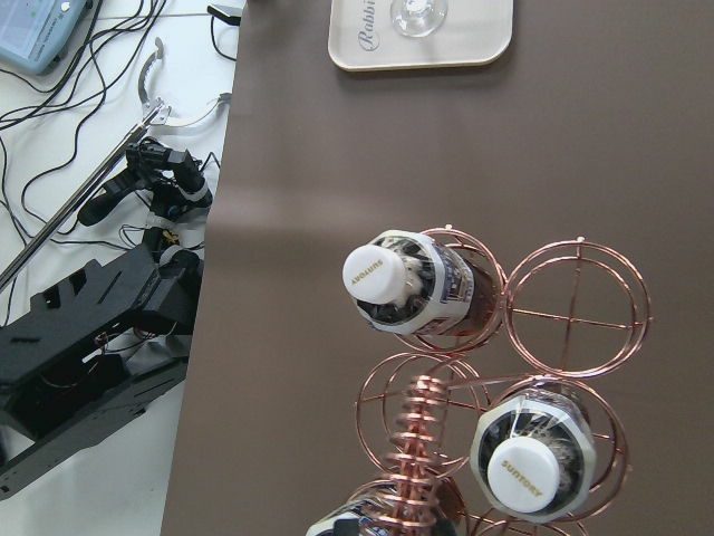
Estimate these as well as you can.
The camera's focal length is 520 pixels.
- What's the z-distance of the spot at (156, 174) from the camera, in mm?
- 731 mm.
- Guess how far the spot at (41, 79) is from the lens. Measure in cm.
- 90.8 cm.
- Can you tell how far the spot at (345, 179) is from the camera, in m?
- 0.633 m.
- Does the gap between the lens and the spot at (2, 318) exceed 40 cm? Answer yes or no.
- Yes.
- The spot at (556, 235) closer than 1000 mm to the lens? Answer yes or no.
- Yes.
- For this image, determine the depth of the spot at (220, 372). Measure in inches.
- 25.3 in.
